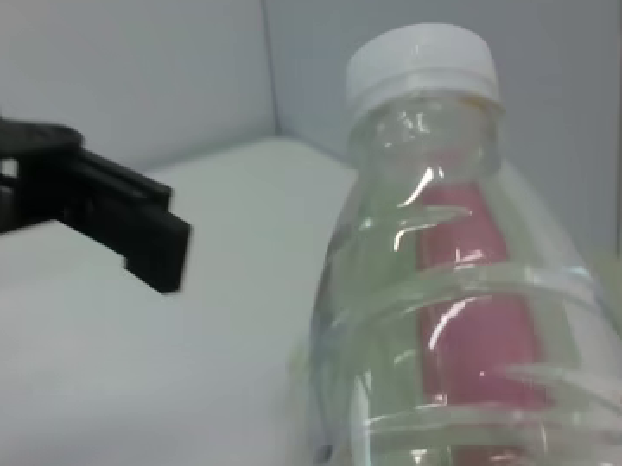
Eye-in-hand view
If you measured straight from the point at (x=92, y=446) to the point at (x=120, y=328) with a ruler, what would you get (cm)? roughly 11.6 centimeters
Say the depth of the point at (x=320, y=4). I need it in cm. roughly 79.2 centimeters
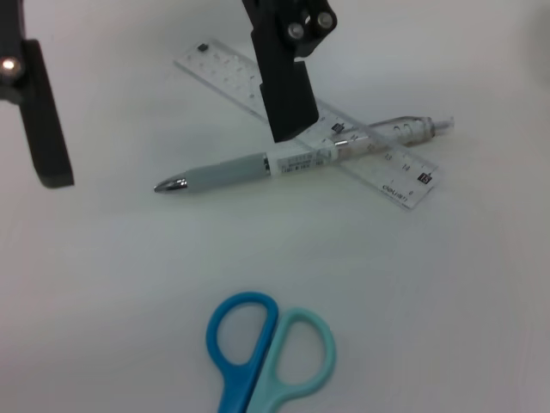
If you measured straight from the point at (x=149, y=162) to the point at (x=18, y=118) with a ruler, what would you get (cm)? roughly 8.0 centimeters
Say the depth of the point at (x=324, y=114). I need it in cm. roughly 26.6 centimeters
